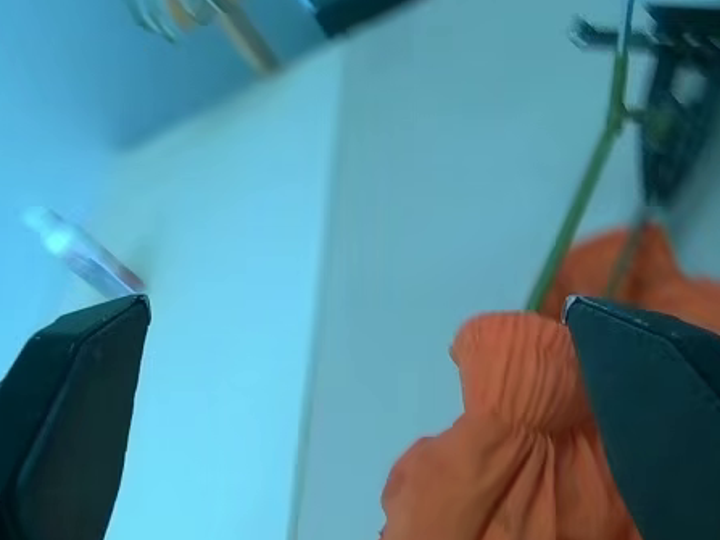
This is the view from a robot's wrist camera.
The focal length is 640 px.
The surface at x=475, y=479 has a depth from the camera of 0.232 m.
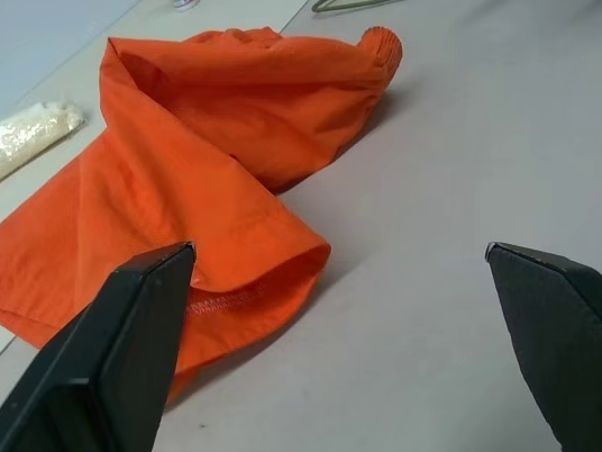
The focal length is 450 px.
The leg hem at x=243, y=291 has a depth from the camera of 0.211 m.
